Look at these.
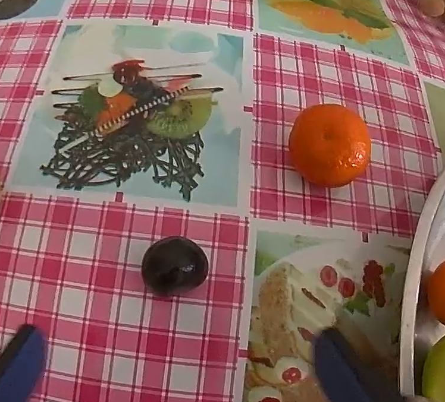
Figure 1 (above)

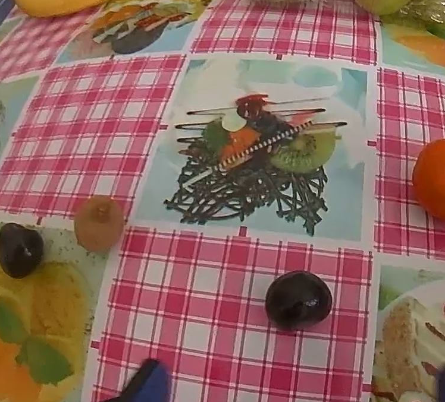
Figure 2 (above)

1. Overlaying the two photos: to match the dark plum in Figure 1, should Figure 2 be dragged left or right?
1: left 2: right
1: left
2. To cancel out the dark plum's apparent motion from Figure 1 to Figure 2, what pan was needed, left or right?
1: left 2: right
2: right
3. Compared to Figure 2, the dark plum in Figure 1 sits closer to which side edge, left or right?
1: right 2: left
2: left
